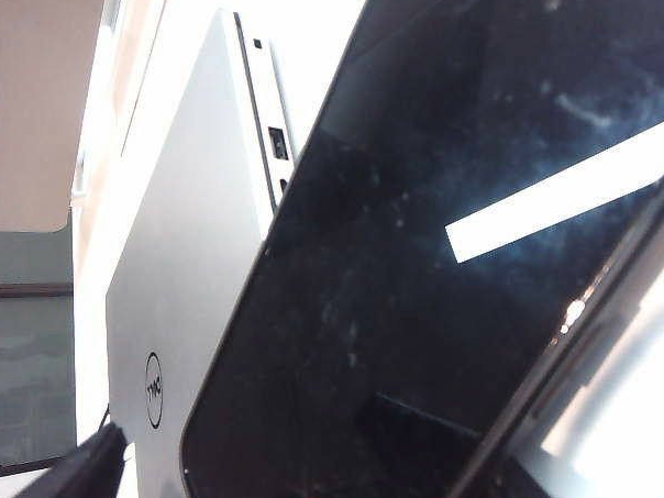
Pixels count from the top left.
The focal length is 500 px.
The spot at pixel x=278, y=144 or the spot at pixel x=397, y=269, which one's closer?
spot at pixel x=397, y=269
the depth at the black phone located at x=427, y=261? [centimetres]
9.0
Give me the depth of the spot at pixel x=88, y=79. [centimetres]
58.0
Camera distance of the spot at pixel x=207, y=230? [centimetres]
19.9
